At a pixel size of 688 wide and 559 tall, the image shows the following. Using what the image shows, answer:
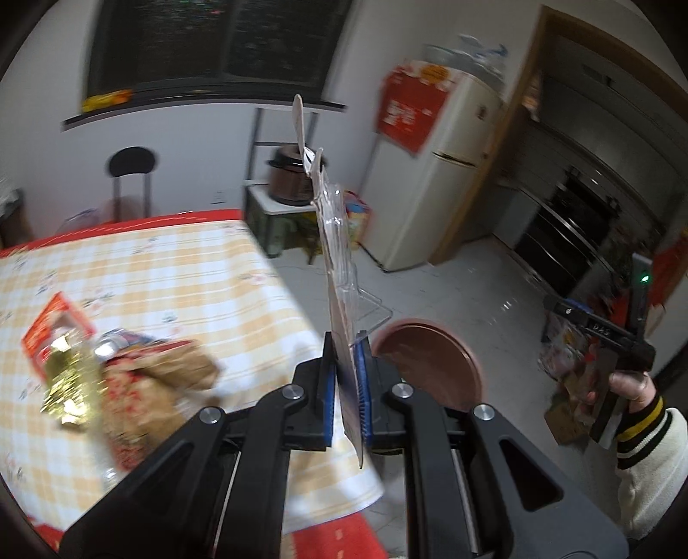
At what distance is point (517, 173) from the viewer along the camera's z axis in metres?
2.74

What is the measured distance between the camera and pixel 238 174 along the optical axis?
1.35m

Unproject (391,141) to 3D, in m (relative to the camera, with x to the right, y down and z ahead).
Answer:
(0.289, -0.829, 1.476)

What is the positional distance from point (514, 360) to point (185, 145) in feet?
7.87

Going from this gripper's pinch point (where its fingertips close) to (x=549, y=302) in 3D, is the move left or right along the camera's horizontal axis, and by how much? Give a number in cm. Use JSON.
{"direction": "right", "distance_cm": 23.3}

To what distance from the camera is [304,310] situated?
4.541ft

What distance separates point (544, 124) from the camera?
6.921 feet

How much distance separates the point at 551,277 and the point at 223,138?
3.32 metres

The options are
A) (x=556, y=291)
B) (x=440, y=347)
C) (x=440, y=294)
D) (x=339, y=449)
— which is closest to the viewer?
(x=339, y=449)

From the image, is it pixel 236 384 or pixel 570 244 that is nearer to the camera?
pixel 236 384

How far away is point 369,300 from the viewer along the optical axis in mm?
1566

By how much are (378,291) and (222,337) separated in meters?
1.35

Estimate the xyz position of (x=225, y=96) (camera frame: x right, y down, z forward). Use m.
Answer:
(-0.587, -0.883, 0.984)

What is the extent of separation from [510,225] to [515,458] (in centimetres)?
330.0

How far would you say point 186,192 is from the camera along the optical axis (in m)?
1.23

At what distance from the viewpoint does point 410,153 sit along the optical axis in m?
1.38

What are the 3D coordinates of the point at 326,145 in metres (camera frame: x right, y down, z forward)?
(-0.116, -0.824, 1.543)

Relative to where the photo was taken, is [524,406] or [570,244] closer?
[524,406]

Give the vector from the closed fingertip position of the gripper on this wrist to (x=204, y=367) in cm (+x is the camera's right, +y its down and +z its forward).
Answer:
(-14.1, 5.8, 9.9)

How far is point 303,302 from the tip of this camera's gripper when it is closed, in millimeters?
1315

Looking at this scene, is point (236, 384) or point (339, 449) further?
point (236, 384)

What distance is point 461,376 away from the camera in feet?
1.65

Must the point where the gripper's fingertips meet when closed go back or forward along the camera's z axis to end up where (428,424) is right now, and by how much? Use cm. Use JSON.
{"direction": "back", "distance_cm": 7.1}

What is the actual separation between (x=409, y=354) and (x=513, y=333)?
1654mm

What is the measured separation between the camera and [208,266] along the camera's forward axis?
45.1 centimetres

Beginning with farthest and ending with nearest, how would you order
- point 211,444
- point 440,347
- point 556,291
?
point 556,291 → point 440,347 → point 211,444

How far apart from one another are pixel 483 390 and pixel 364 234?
1524 millimetres
